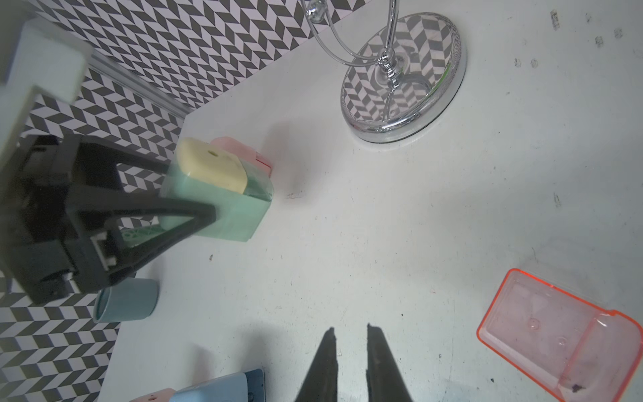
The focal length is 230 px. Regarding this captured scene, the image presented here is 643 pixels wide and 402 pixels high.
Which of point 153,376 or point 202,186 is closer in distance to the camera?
point 202,186

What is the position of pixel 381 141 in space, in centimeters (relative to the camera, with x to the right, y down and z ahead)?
(5.7, -6.9, 25.6)

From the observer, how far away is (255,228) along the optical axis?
22.8cm

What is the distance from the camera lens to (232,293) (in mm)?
318

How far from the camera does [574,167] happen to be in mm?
164

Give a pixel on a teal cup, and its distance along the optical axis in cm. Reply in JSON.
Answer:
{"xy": [126, 299], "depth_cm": 40.2}

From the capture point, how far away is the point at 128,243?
0.542 feet

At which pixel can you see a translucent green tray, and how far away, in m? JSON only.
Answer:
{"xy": [261, 189], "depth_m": 0.215}

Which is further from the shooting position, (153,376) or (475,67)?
(153,376)

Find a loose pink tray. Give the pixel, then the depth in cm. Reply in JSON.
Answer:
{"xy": [564, 334], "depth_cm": 14.2}

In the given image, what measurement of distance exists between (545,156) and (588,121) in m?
0.04

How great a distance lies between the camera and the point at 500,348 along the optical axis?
157 millimetres

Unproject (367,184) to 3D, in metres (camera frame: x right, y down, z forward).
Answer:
(0.041, -0.023, 0.251)

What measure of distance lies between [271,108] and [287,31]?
13.6 centimetres

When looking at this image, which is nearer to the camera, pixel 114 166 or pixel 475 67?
pixel 114 166

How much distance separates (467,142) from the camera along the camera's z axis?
209mm

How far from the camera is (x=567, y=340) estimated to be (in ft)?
0.46

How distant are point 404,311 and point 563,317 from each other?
0.333 feet

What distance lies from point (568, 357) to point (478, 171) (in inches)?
5.18

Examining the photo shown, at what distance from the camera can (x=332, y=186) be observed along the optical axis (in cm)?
27.6
